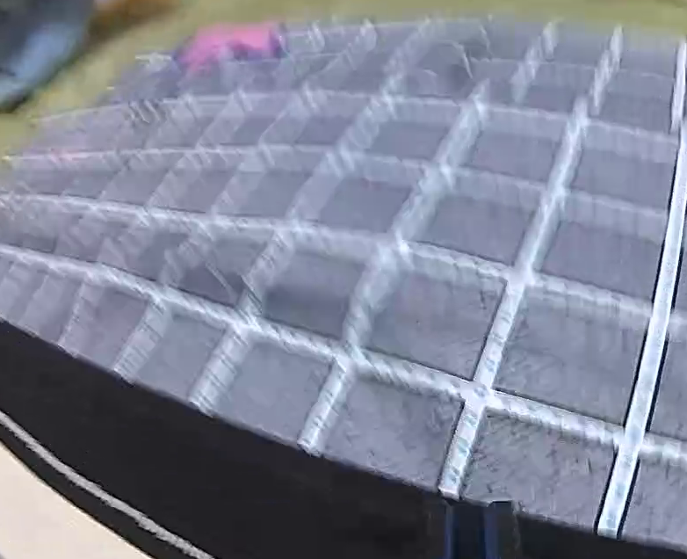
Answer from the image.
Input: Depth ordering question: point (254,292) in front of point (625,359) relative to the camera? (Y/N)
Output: N.
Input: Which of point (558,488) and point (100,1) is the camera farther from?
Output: Point (100,1).
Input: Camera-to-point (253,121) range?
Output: About 10.1in.
